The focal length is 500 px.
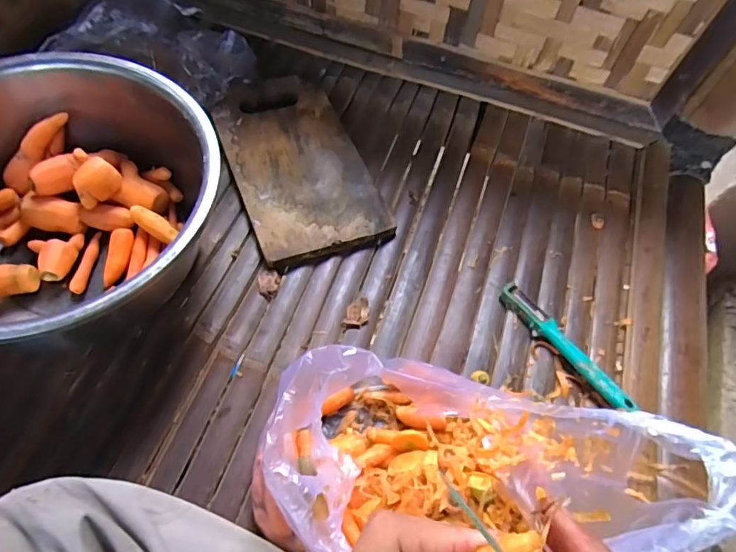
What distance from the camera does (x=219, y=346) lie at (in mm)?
497

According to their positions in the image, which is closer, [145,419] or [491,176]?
[145,419]

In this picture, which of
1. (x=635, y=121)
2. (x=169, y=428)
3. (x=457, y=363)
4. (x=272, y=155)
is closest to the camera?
(x=169, y=428)

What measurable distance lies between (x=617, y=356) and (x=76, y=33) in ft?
2.400

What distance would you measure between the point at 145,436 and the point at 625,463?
1.263ft

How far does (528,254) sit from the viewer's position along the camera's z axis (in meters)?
0.596

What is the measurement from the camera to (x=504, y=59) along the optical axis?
0.685 metres

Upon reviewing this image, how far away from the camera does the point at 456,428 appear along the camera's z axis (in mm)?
442

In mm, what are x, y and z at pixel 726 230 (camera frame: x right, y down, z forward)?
(778, -99, 1144)

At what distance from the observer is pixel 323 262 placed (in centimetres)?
56.2

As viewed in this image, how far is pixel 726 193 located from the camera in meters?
1.090

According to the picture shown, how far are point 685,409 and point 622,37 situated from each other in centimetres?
43.2

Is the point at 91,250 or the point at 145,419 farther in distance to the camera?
the point at 91,250

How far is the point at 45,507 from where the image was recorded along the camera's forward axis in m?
0.297

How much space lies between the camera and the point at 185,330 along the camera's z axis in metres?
0.499

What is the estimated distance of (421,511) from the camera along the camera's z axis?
385mm

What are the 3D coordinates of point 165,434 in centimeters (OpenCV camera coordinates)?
(-18.5, 14.5, 45.0)

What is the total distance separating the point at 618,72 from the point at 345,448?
1.885 feet

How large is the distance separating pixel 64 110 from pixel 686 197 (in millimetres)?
753

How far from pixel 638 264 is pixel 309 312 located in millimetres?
380

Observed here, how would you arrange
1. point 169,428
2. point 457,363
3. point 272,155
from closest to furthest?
1. point 169,428
2. point 457,363
3. point 272,155

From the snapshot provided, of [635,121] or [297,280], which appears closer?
[297,280]

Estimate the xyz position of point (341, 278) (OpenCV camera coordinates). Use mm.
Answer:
(-30, 3, 557)
